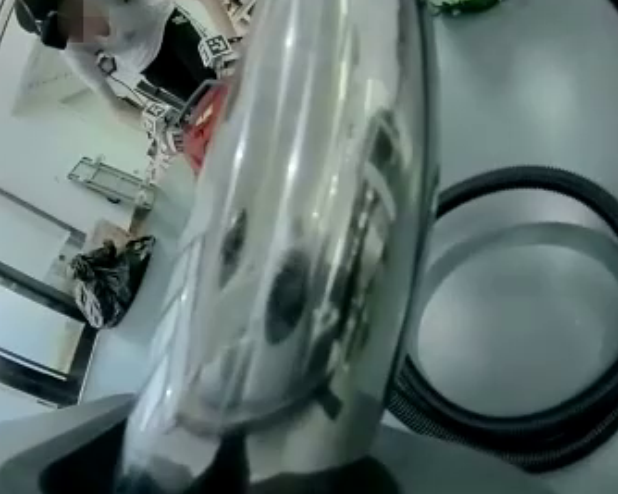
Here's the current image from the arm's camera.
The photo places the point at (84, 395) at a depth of 1.5 meters.
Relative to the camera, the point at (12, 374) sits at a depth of 1.2 meters.
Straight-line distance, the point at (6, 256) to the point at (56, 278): 0.6 meters.
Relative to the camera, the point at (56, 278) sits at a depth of 1.9 meters.
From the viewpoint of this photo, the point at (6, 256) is 1.6 meters away.
